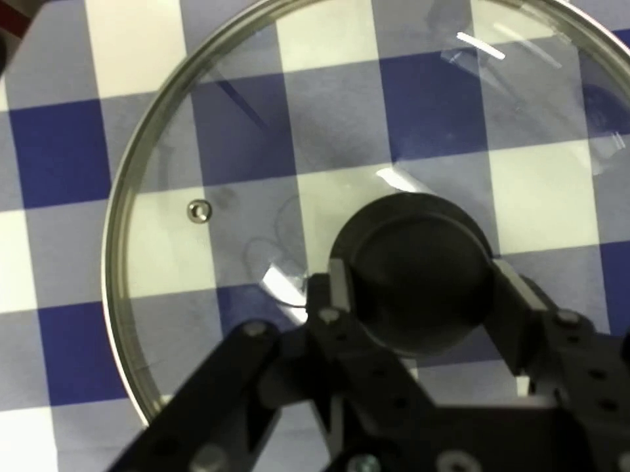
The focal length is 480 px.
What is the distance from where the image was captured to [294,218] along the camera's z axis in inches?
8.16

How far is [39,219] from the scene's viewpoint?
218 mm

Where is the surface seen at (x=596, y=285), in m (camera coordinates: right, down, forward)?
(0.118, 0.021, 0.199)

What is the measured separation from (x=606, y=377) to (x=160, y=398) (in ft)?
0.590

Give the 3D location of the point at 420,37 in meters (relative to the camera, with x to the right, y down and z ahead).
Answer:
(0.044, -0.084, 0.201)

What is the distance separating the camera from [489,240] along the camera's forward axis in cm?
20.3

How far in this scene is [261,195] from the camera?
8.19 inches

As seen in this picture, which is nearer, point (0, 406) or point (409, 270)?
point (409, 270)

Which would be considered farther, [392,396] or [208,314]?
[208,314]

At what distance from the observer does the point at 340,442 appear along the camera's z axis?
0.107 metres

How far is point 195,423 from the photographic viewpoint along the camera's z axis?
0.089 m

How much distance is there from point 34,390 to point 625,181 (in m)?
0.273

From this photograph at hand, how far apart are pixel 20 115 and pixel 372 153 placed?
0.156m

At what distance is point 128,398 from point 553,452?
0.186 metres

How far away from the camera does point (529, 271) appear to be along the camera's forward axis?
201 millimetres

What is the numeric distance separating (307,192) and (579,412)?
0.141 m

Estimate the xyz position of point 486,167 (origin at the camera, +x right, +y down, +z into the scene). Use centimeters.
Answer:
(7.3, -2.9, 20.2)

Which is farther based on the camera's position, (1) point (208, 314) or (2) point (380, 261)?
(1) point (208, 314)

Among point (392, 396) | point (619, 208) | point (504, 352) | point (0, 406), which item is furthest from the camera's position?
point (0, 406)

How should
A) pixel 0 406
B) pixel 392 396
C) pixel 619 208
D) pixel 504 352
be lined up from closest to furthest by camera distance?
pixel 392 396 → pixel 504 352 → pixel 619 208 → pixel 0 406

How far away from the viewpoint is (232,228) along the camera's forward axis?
0.687ft

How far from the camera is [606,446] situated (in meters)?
0.075

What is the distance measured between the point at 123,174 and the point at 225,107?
0.170ft
